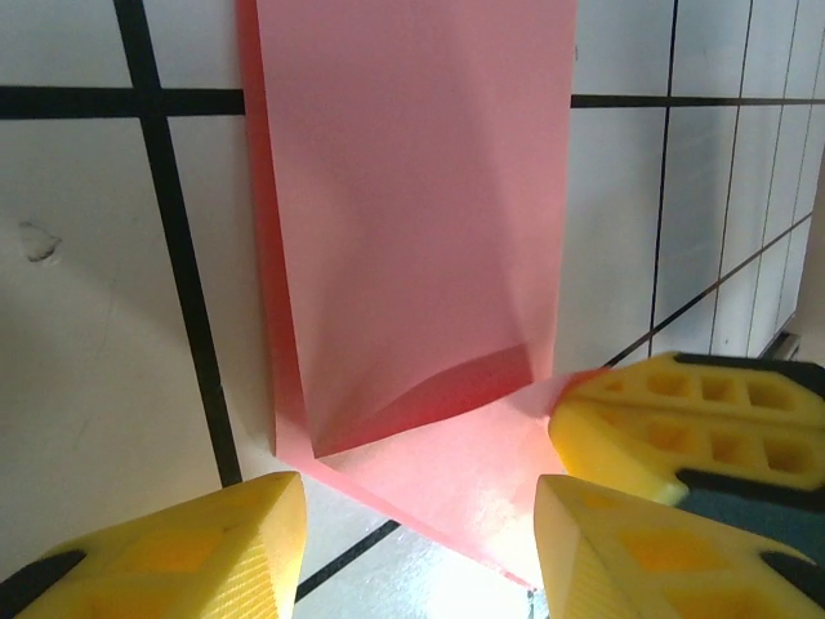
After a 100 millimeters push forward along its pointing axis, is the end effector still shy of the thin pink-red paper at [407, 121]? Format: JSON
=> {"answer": false}
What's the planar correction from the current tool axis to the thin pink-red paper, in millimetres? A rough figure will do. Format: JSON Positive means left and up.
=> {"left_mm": 2, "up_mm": 60}
